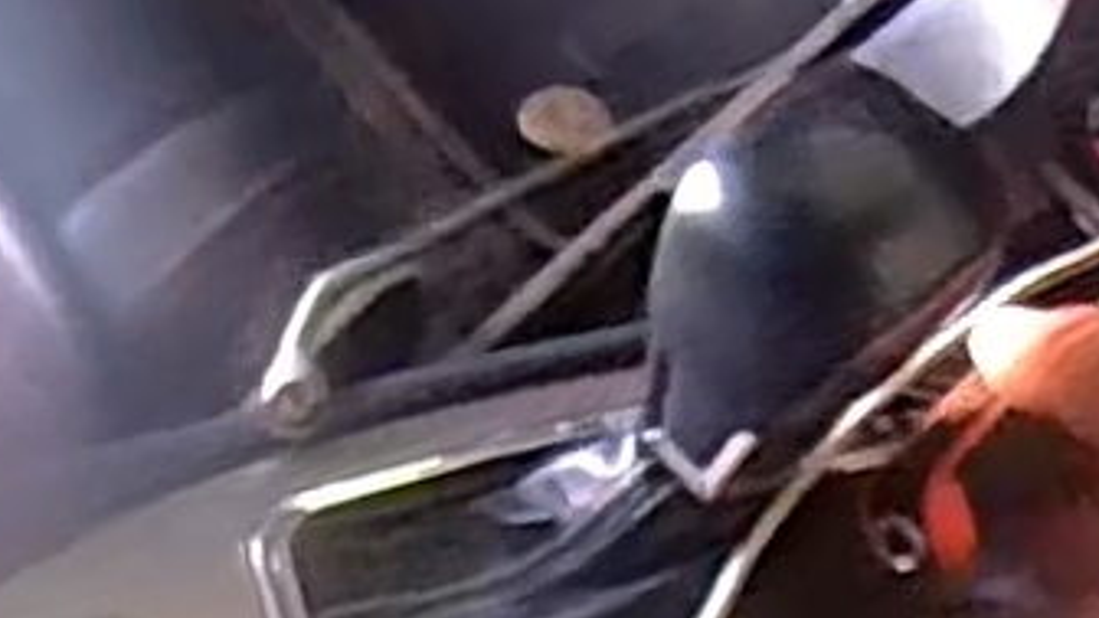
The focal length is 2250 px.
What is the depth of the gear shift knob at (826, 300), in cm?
45.4
